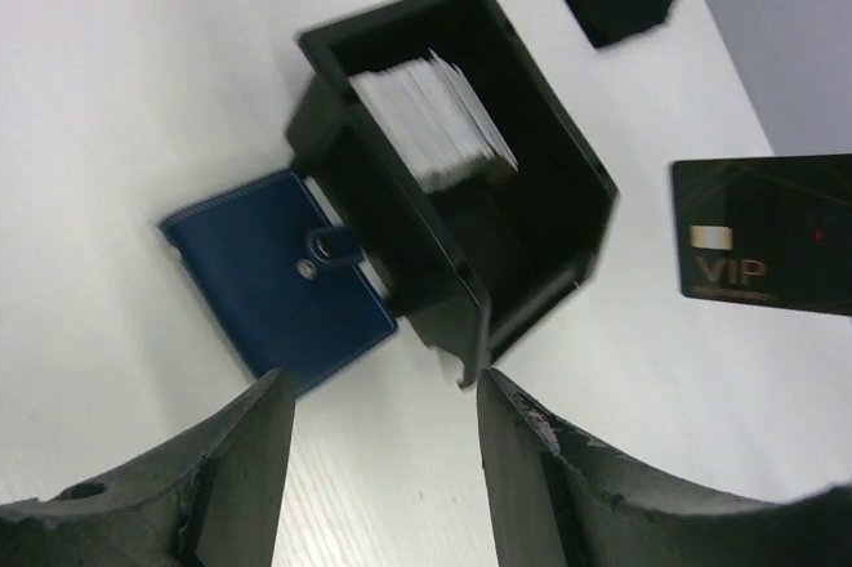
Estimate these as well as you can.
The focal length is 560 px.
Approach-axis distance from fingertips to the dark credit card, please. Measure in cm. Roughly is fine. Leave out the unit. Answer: 4
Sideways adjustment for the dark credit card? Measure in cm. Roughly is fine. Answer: 12 to the right
